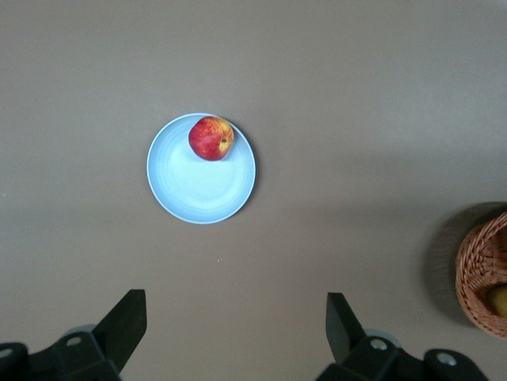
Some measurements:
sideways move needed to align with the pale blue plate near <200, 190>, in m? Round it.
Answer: 0.10 m left
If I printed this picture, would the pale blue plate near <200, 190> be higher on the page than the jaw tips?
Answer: yes
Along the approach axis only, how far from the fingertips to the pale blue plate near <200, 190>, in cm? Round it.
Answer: 42 cm
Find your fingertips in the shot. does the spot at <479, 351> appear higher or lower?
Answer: lower
